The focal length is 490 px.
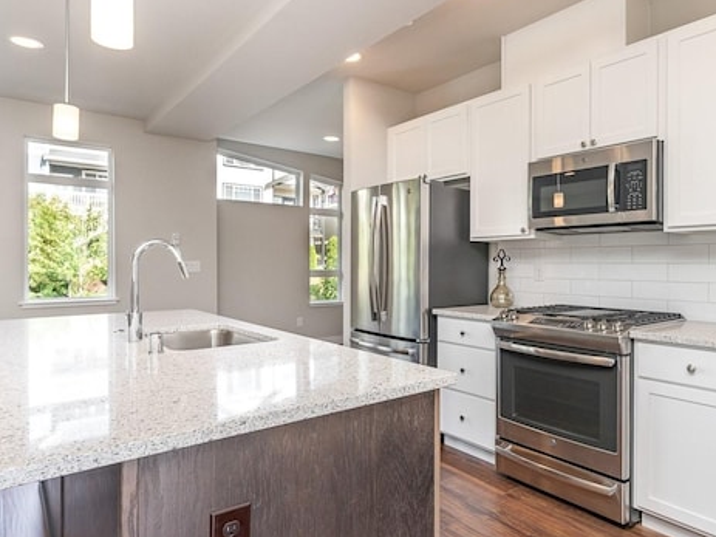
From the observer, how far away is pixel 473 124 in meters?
3.27

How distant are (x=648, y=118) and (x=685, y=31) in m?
0.41

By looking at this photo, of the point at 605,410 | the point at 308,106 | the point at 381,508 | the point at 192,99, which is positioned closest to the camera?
the point at 381,508

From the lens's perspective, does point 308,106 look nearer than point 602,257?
No

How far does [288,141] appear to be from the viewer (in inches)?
248

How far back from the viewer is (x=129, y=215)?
499 cm

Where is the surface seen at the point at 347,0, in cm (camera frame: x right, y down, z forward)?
(-5, -131, 239)

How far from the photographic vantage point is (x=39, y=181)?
468 centimetres

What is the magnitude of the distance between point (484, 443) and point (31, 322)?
8.54 feet

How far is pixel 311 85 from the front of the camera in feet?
14.0

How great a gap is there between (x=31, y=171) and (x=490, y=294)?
13.7 ft

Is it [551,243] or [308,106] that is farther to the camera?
[308,106]

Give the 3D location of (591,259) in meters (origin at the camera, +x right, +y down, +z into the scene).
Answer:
(1.46, -0.06, 2.91)

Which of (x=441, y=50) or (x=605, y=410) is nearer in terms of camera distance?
(x=605, y=410)

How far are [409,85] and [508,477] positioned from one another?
3173mm

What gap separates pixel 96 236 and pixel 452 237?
11.5ft

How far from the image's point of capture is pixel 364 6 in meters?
2.43

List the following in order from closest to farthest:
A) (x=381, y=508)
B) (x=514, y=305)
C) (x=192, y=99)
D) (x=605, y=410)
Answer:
1. (x=381, y=508)
2. (x=605, y=410)
3. (x=514, y=305)
4. (x=192, y=99)

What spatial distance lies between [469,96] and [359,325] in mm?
2042

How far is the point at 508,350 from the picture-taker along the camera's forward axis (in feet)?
8.62

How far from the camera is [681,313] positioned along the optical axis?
245cm

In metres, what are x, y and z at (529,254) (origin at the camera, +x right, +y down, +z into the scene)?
(1.21, -0.10, 3.29)

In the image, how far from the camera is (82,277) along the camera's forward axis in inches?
192
